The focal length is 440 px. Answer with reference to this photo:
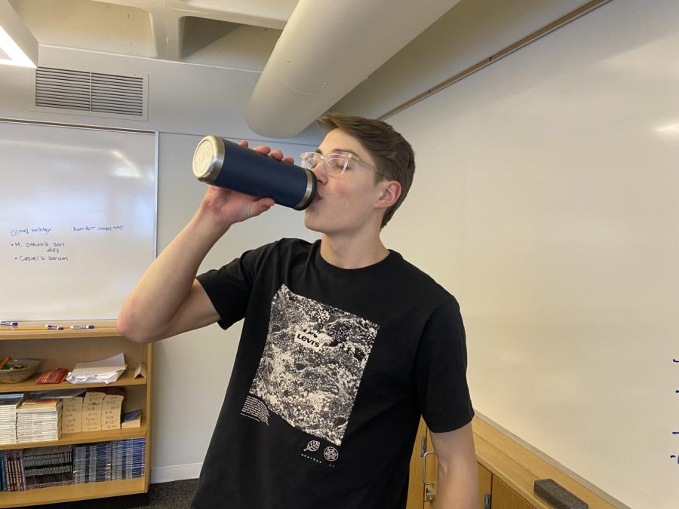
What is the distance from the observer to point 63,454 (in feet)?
8.41

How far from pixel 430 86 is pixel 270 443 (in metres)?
1.68

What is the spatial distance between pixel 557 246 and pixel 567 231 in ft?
0.17

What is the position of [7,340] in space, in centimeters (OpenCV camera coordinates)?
(-194, 50, 259)

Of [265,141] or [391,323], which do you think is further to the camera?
[265,141]

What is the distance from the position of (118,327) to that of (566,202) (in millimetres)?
1221

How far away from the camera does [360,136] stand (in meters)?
1.05

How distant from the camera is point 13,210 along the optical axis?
2.61m

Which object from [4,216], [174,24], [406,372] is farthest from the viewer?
[4,216]

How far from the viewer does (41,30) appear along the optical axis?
262 cm

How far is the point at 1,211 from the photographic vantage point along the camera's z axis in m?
2.59

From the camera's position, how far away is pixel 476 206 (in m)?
1.67

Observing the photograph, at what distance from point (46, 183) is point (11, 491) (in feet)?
5.83

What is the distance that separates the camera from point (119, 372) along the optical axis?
2.62 metres

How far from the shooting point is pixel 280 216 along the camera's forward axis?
3.18 metres

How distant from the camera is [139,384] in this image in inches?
105

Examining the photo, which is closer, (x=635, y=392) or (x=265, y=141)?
(x=635, y=392)

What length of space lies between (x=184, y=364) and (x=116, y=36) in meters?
2.12

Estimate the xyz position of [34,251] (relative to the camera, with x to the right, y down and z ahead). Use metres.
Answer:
(-1.83, -0.02, 2.65)

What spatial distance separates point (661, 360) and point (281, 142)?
2.66 metres

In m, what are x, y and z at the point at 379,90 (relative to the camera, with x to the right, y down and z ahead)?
(0.23, -0.94, 2.53)

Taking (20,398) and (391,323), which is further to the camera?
(20,398)

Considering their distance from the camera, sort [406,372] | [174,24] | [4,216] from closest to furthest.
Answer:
[406,372]
[174,24]
[4,216]
